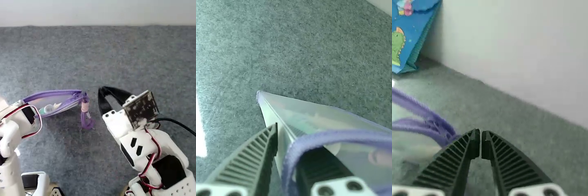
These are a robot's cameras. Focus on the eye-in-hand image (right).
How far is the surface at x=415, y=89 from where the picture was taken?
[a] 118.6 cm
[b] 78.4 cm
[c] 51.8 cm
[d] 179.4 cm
[c] 51.8 cm

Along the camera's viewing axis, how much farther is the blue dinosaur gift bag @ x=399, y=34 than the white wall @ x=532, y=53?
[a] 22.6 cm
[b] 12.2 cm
[b] 12.2 cm

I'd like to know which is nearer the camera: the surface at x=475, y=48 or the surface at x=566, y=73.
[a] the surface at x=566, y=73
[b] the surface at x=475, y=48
[a] the surface at x=566, y=73

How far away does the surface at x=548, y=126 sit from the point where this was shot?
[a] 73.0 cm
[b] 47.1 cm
[b] 47.1 cm

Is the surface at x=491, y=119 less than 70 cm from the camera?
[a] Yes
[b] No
[a] Yes

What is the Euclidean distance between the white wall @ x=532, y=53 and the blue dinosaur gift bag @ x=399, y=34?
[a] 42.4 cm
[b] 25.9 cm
[a] 42.4 cm

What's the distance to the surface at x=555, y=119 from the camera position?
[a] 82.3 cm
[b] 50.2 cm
[b] 50.2 cm

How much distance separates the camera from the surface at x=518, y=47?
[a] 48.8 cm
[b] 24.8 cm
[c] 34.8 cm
[a] 48.8 cm

